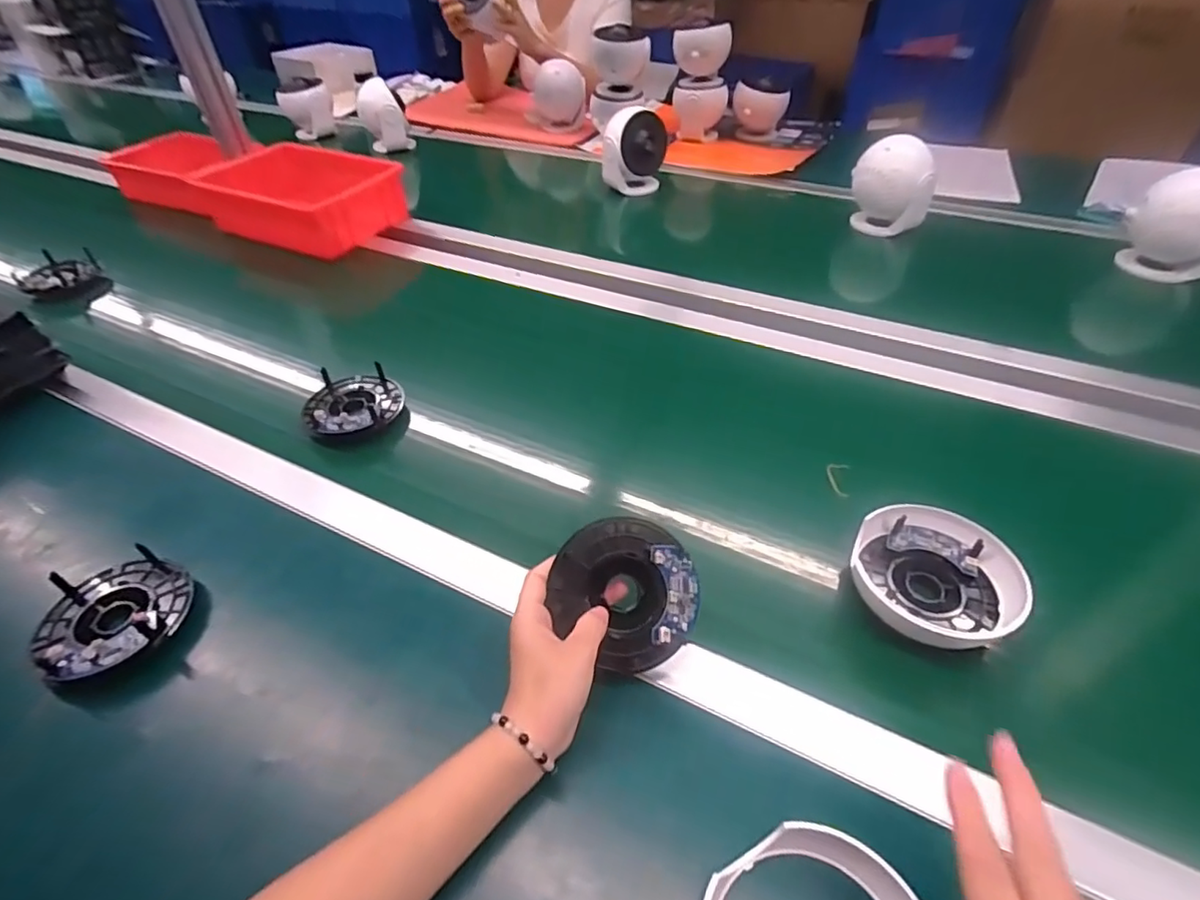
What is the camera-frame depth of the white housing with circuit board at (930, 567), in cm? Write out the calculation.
Opposite edges: (851, 577), (1029, 577)
Physical size across the line of sight ≈ 13.7 cm
Apparent size = 1029 − 851 = 178 px
Focal length ≈ 580 px
Depth = focal length × physical size ÷ apparent size = 580 × 13.7 ÷ 178 = 44.6 cm
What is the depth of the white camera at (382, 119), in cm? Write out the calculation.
Opposite edges: (369, 77), (396, 152)
Physical size across the line of sight ≈ 17.2 cm
Apparent size = √((396 − 369)² + (152 − 77)²) = 80 px
Depth = focal length × physical size ÷ apparent size = 580 × 17.2 ÷ 80 = 124.7 cm
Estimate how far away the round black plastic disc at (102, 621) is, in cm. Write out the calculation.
Opposite edges: (30, 640), (195, 584)
Physical size across the line of sight ≈ 13.3 cm
Apparent size = √((195 − 30)² + (640 − 584)²) = 174 px
Depth = focal length × physical size ÷ apparent size = 580 × 13.3 ÷ 174 = 44.3 cm
